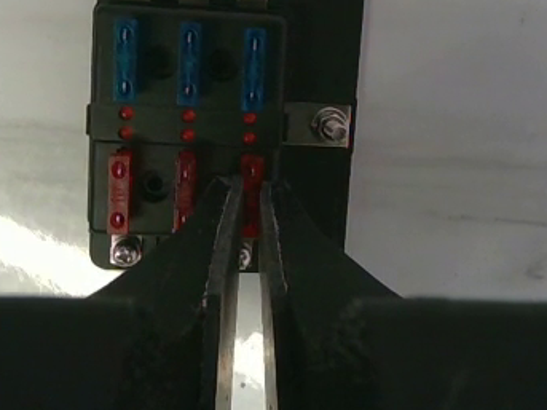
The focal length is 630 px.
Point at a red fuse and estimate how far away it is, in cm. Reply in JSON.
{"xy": [120, 161], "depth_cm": 15.9}
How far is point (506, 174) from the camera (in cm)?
18.1
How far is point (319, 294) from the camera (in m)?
0.08
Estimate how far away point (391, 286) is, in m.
0.18
